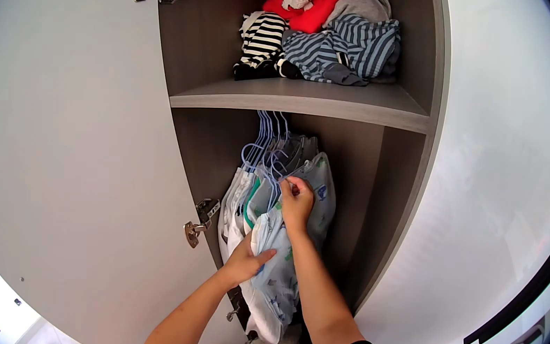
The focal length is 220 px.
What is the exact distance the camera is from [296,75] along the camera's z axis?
1.106ft

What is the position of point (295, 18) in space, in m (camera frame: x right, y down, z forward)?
(0.049, -0.325, 0.372)

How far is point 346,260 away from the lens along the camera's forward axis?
0.99m

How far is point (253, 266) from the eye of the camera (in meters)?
0.37

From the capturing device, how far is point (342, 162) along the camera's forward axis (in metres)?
0.77

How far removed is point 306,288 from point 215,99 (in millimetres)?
360

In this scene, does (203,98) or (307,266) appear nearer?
(203,98)

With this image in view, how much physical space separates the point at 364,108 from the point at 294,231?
0.30 meters

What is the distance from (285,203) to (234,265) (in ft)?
0.55

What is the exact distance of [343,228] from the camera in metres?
0.92

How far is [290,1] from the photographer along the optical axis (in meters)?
0.35

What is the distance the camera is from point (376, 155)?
72.8 centimetres

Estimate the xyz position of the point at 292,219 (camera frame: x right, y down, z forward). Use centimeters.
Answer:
(3.7, 9.8, 43.4)

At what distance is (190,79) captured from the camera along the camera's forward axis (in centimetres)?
32.7

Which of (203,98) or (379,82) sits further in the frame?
(379,82)

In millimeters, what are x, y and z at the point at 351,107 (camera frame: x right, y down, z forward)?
(71, -59, 183)

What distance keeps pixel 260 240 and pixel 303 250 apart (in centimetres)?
8.9

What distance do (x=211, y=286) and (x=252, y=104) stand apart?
0.31m

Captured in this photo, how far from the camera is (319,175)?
56.9 centimetres

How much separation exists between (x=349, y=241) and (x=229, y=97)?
36.13 inches
